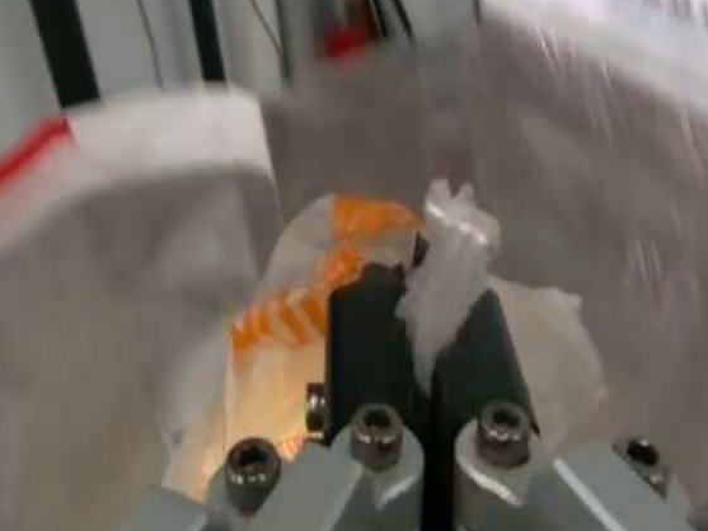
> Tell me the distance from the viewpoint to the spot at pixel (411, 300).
Approximately 4.6 in
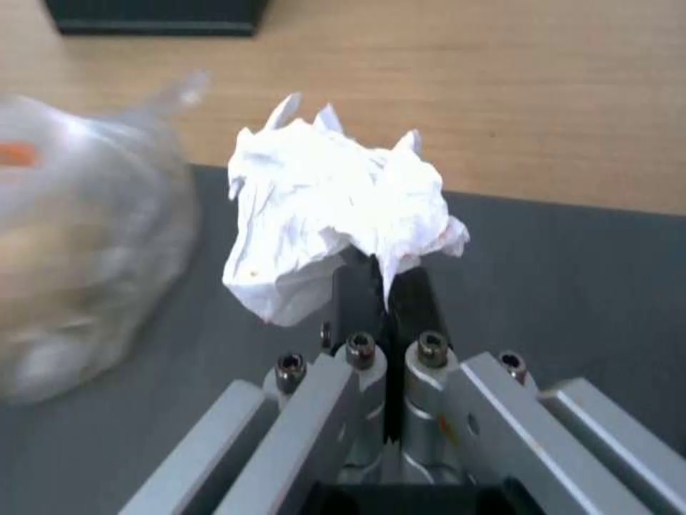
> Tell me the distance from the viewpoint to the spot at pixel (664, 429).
Approximately 6.3 in
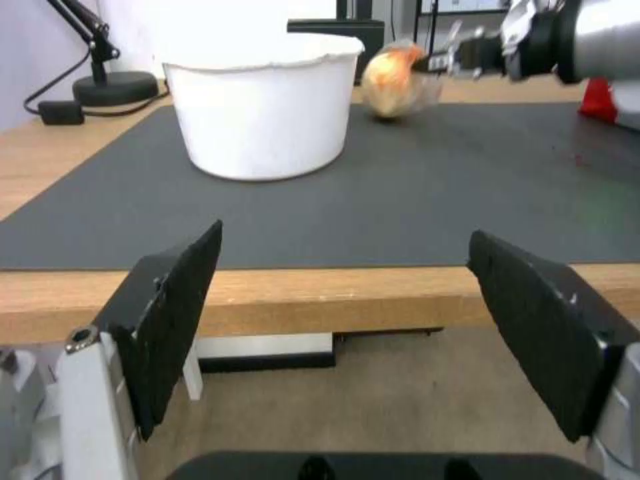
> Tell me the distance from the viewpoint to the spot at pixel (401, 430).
Approximately 41.3 in
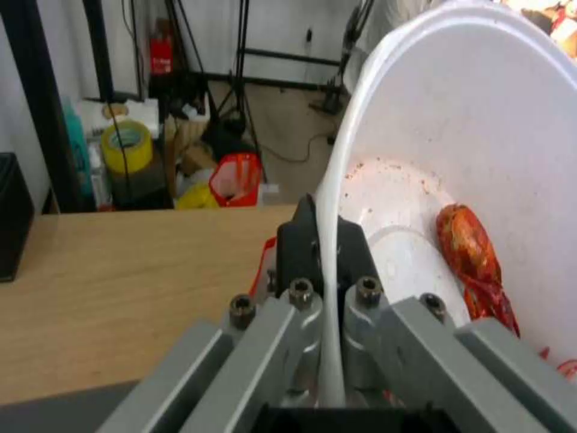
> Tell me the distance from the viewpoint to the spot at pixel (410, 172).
Approximately 8.3 in
